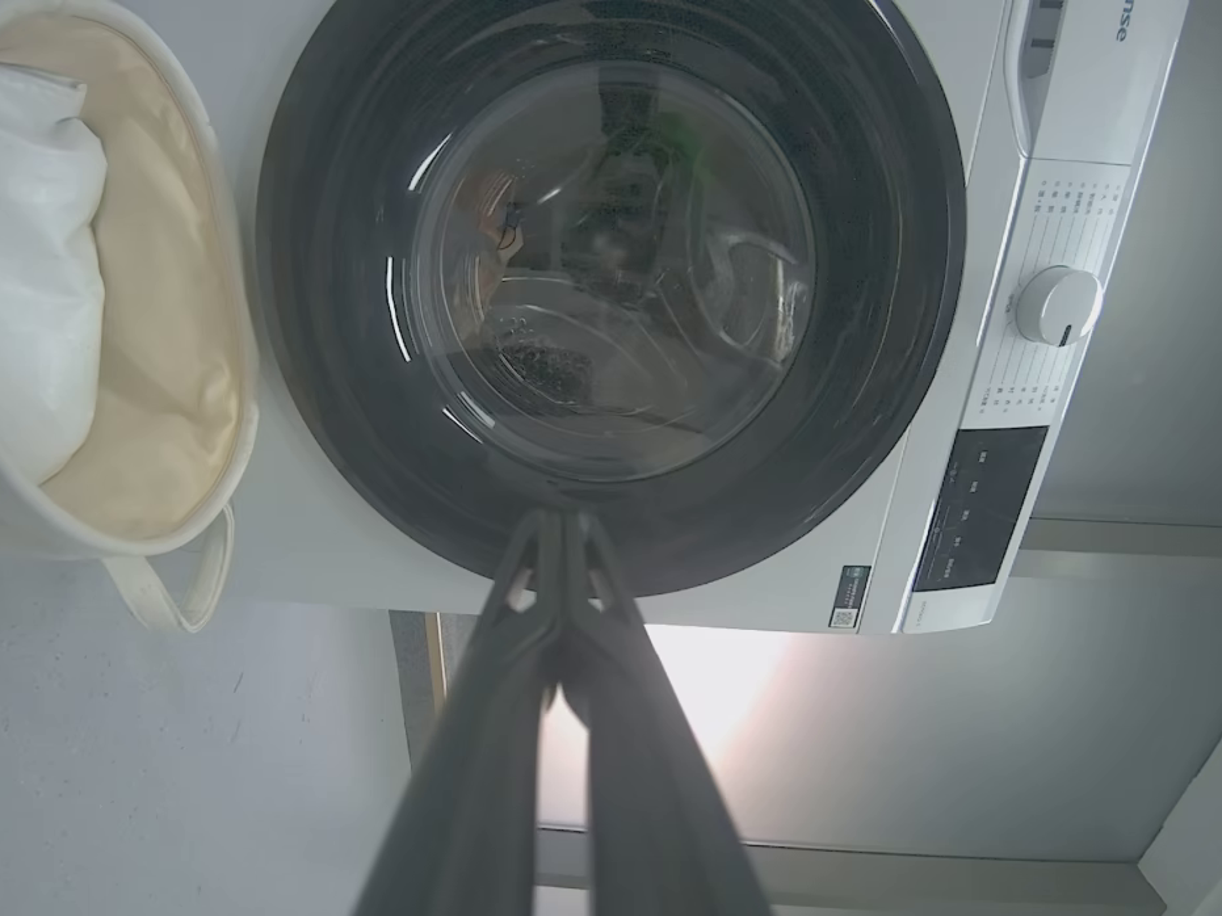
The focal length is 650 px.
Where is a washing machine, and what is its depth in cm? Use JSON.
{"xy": [680, 247], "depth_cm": 48.2}
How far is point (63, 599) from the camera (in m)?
0.599
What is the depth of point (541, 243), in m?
0.498
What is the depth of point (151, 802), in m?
0.740
